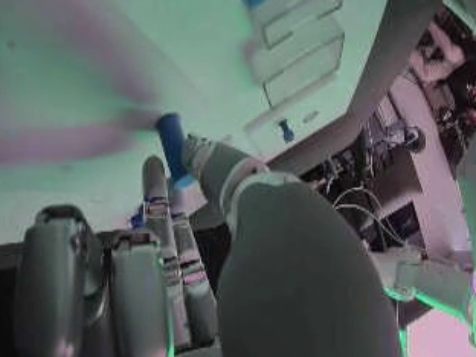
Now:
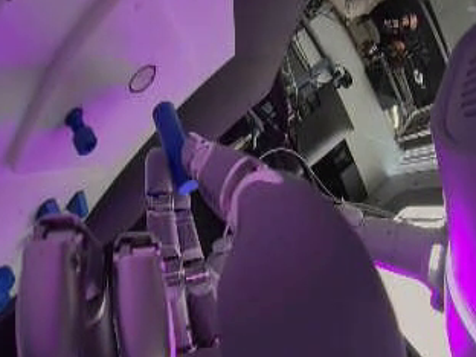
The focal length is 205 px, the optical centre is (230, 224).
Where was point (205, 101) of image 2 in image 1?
[317, 138]
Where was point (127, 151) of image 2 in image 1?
[271, 154]
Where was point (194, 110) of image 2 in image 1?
[310, 142]
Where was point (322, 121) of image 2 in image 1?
[394, 180]
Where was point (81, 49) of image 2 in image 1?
[304, 95]
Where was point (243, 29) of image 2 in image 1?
[353, 99]
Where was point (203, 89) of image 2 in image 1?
[321, 130]
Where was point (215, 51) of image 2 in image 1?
[337, 109]
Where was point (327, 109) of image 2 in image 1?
[399, 169]
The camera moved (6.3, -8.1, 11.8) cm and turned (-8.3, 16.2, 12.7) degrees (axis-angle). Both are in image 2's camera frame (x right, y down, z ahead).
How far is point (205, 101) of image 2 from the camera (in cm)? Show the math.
Same point in image 1: (317, 138)
Lens distortion: too large to triangulate
Depth by eye: about 26.9 cm
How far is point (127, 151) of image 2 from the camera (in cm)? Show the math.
Same point in image 1: (271, 154)
Lens distortion: too large to triangulate
Depth by eye: about 20.5 cm
